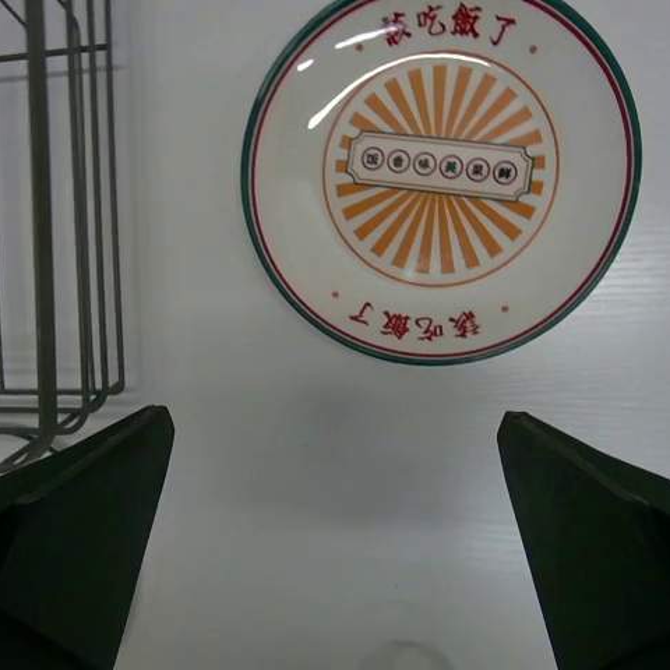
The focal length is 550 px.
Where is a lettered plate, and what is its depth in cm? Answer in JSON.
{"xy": [440, 164], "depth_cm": 29.7}
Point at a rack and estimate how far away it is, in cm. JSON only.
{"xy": [3, 296], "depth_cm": 33.8}
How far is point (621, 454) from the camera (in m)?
0.293
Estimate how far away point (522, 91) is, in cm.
28.7
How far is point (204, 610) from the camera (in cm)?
33.7
